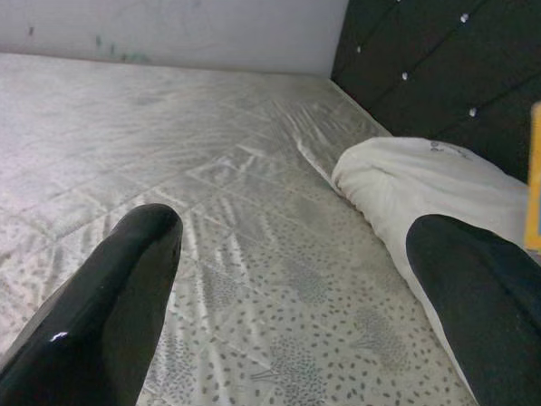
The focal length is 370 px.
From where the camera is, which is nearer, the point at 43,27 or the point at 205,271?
the point at 205,271

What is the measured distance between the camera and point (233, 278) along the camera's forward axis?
0.575m

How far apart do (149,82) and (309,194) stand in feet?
2.224

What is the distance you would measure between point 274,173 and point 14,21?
3.144ft

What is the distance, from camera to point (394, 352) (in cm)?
52.0

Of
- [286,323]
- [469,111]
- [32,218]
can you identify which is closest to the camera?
[286,323]

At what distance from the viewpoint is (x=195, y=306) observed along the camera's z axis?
1.711 ft

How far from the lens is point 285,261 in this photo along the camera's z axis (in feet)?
2.059

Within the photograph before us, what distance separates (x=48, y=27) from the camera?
3.748 ft

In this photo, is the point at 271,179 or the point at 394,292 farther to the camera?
the point at 271,179

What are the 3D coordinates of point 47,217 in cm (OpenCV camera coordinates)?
(-37.3, 2.3, 61.5)

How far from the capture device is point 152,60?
1275 millimetres

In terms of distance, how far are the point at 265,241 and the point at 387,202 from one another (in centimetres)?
23.1

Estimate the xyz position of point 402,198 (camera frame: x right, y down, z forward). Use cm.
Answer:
(23.0, -0.7, 63.6)

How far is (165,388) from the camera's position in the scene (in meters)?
0.427

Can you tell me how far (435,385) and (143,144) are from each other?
2.402ft

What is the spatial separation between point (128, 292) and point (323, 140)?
0.994 meters

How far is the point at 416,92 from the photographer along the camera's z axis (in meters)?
1.027

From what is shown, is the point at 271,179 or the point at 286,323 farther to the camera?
the point at 271,179

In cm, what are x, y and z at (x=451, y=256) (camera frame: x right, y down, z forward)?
(4.2, 1.3, 8.5)

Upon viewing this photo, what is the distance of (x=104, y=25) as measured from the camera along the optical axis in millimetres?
1178

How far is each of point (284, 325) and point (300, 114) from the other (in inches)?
30.04

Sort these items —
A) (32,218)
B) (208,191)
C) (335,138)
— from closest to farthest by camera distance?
(32,218) < (208,191) < (335,138)
